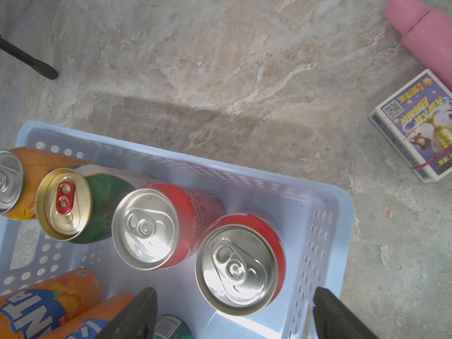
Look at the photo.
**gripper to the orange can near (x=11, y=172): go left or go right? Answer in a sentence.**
Measured against the claw, the orange can near (x=11, y=172) lies left.

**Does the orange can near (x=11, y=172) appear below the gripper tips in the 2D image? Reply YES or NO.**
NO.

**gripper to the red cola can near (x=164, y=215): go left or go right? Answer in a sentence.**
Measured against the claw, the red cola can near (x=164, y=215) lies left.

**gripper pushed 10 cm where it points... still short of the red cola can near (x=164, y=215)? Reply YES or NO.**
NO.

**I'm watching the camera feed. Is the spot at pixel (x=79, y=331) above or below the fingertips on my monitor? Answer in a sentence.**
In the frame, the spot at pixel (x=79, y=331) is below the fingertips.

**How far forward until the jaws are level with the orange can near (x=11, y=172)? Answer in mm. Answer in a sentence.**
The gripper's remaining advance to be level with the orange can near (x=11, y=172) is 95 mm.

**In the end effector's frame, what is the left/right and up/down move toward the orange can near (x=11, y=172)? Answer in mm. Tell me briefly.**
You'd move 198 mm to the left and 20 mm up.

